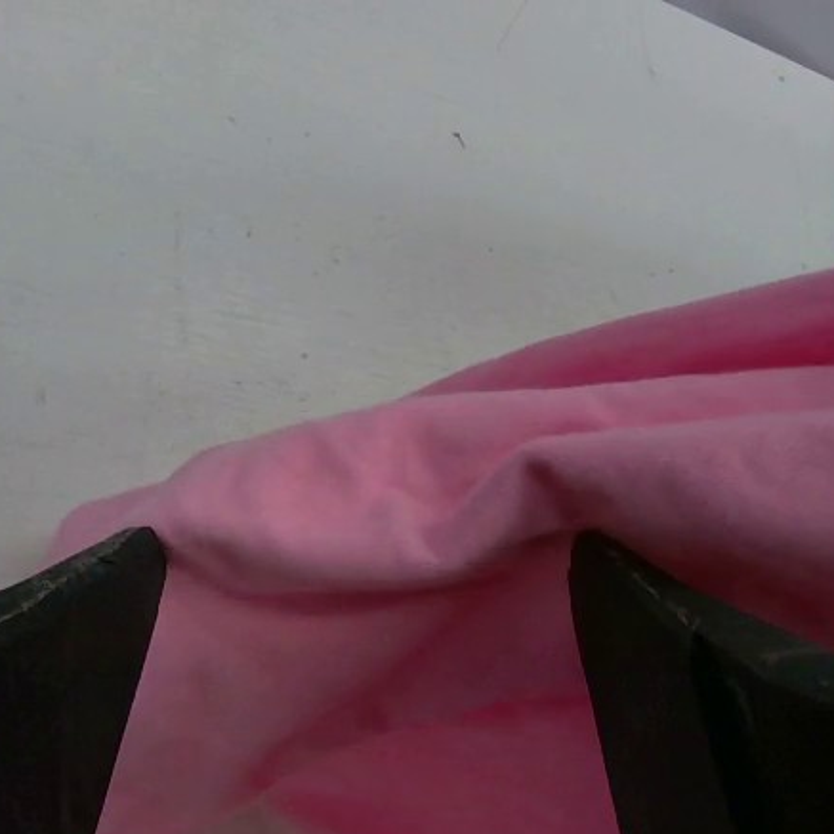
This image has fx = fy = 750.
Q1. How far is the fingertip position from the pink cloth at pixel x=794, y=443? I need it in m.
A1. 0.080 metres.

